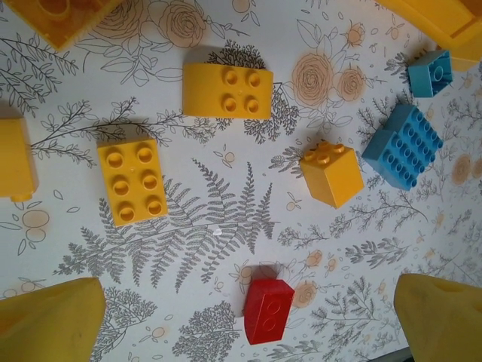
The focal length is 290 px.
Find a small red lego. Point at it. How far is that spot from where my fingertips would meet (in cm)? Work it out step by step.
Where the fingertips would meet: pixel (249, 289), depth ~ 9.4 cm
Small red lego: pixel (267, 311), depth ~ 23.9 cm
Ahead = object depth - fingertip depth = 23.9 - 9.4 = 14.5 cm
Right of the fingertips ~ 1.8 cm
Down from the fingertips ~ 7.1 cm
Distance = sqrt(ahead**2 + right**2 + down**2) = sqrt(14.5**2 + 1.8**2 + 7.1**2) = 16.2 cm
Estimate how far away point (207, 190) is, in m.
0.213
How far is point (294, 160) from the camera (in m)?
0.242
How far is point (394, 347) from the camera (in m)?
0.393
